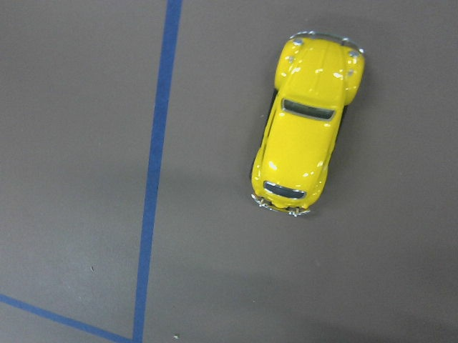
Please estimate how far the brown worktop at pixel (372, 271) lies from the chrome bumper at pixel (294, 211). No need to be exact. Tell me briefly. Somewhere around 3 inches.
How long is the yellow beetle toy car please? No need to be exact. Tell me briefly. Estimated 4 inches.
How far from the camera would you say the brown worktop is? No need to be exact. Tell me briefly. Somewhere near 10 inches.
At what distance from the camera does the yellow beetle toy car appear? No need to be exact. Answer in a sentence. The camera is 8 inches from the yellow beetle toy car.
